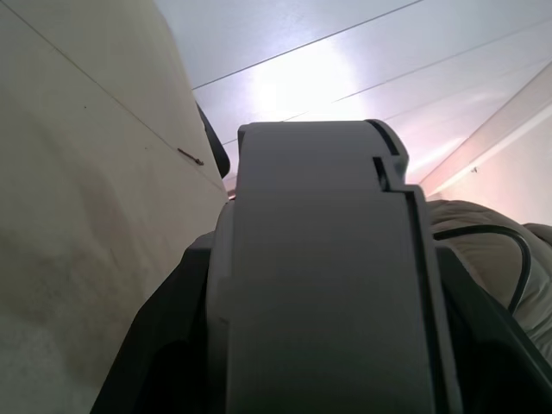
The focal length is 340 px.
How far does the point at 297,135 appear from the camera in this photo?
8.6 cm

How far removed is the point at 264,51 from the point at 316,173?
0.930 m

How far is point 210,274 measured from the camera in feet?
0.226

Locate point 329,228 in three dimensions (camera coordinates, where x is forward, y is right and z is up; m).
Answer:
(0.067, 0.010, -0.004)

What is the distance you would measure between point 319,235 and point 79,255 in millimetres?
149

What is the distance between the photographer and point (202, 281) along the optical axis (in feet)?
0.234

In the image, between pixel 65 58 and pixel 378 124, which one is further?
pixel 65 58

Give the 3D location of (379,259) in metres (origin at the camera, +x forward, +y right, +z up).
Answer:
(0.064, 0.019, -0.009)

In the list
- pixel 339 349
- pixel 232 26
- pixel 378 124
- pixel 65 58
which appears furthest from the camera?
pixel 232 26

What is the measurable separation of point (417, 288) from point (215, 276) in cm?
3.9

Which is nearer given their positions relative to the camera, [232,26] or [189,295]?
[189,295]

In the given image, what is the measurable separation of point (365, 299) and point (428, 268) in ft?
0.047

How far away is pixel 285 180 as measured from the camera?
0.243 feet

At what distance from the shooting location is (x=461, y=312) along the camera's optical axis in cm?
6.6

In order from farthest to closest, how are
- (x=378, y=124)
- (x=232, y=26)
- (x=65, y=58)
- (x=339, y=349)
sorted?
(x=232, y=26)
(x=65, y=58)
(x=378, y=124)
(x=339, y=349)

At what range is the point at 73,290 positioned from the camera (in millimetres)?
154

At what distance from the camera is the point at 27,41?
0.666ft

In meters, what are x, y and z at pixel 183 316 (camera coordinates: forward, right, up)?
(0.064, -0.018, -0.020)

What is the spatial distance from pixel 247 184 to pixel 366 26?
99.2 centimetres

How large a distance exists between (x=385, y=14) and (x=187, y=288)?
102.6 centimetres

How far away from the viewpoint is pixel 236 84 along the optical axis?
0.969 meters

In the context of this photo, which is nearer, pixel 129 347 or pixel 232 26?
pixel 129 347

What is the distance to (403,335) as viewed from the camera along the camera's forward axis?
0.194 ft
